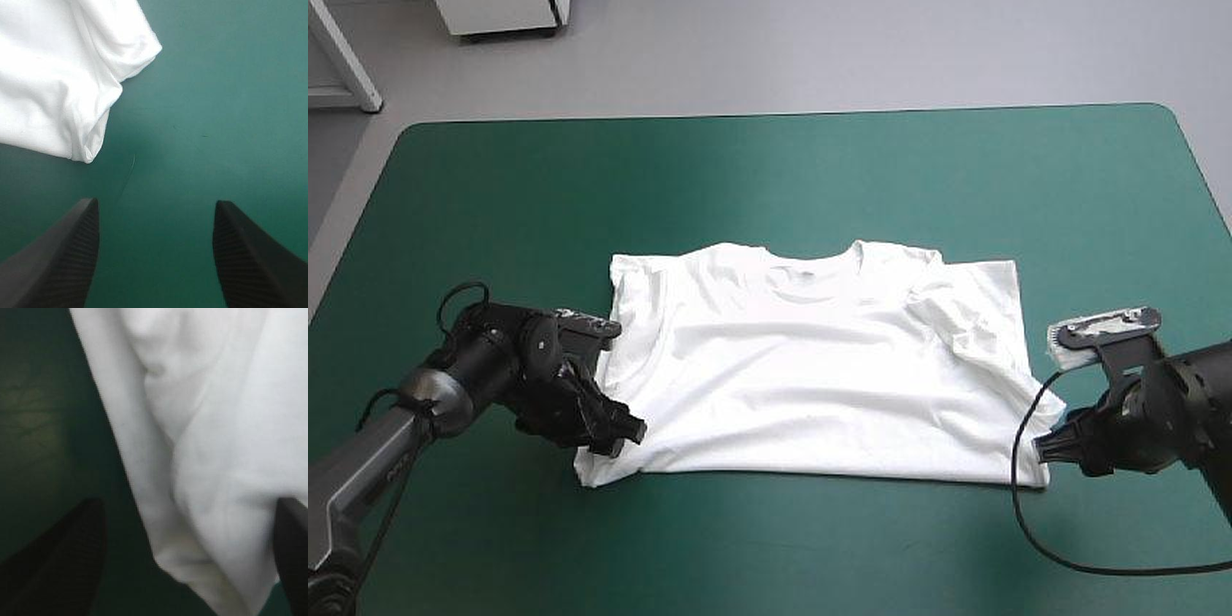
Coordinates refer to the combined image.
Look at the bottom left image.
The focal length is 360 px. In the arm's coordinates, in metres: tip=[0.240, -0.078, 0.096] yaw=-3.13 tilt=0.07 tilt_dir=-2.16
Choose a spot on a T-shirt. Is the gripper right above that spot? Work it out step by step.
T-shirt: pixel (251, 417)
Spot straight below the gripper: (194, 523)
Gap right in the image ≈ 0.019 m
Gap up in the image ≈ 0.035 m
Image right, in the arm's axes = (cos(yaw), sin(yaw)) = (cos(-3.13), sin(-3.13)) = (-1.000, -0.012)
Image up, in the arm's axes = (-sin(yaw), cos(yaw)) = (0.012, -1.000)
Move = gap right * image right + gap up * image up = 0.019 * (-1.000, -0.012) + 0.035 * (0.012, -1.000) = (-0.019, -0.035) m
New position = tip + move = (0.240, -0.078) + (-0.019, -0.035) = (0.221, -0.113) m
Distance to move = sqrt((-0.019)^2 + (-0.035)^2) = 0.040 m
Lined up (within 0.02 m)? 0.040 >= 0.02, so no
